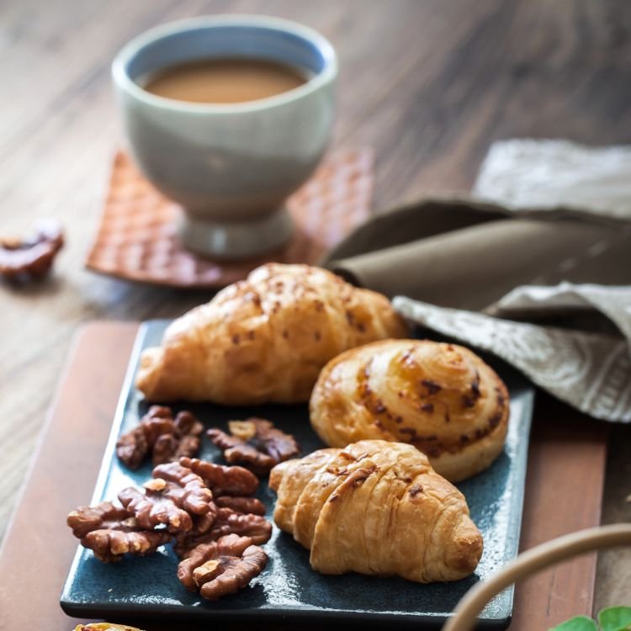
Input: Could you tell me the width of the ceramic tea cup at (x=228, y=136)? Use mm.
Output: 88 mm
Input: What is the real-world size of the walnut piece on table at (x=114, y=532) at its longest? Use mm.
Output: 29 mm
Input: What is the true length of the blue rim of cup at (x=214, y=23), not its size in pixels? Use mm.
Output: 82 mm
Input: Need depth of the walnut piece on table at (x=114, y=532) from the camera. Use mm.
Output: 495 mm
